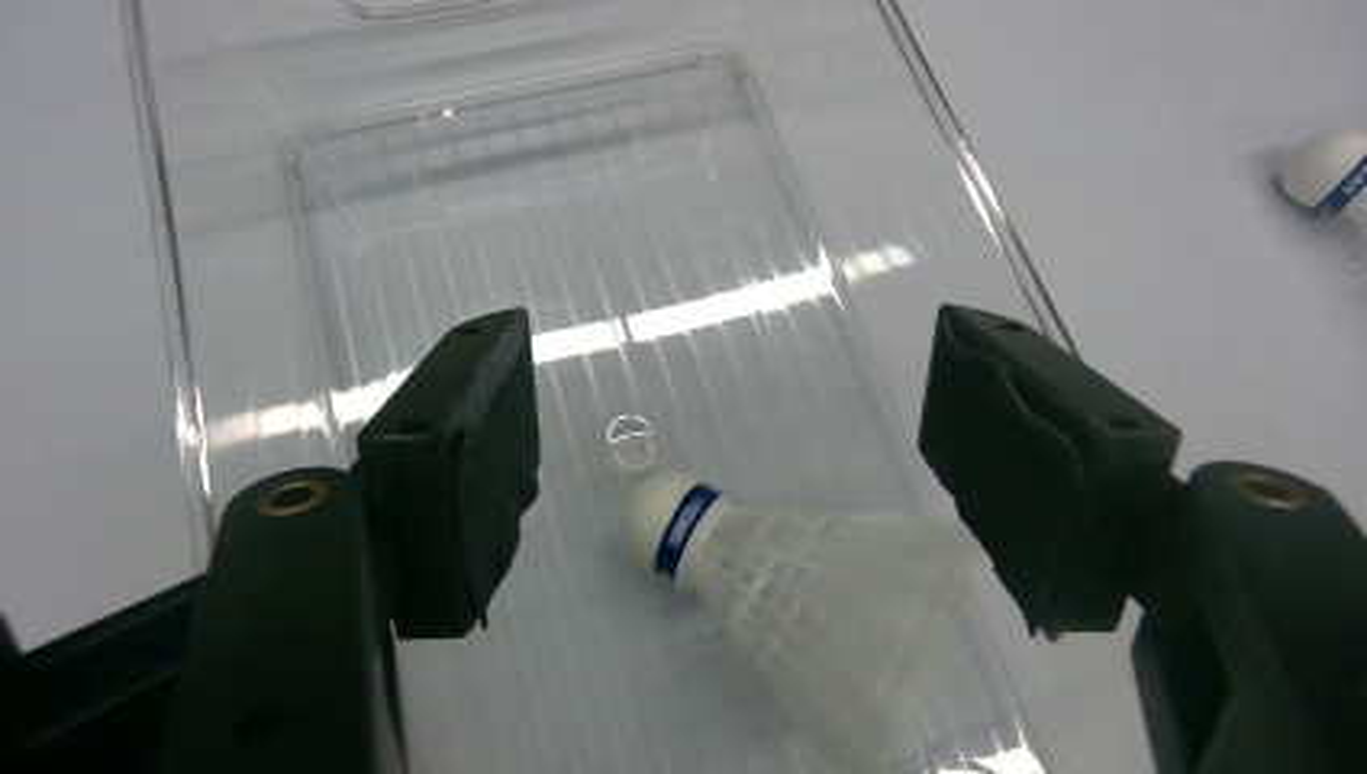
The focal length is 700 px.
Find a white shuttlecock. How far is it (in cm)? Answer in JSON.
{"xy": [1326, 162], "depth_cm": 23.2}
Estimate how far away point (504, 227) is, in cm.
21.5
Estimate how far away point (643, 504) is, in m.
0.188
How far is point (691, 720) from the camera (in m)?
0.175
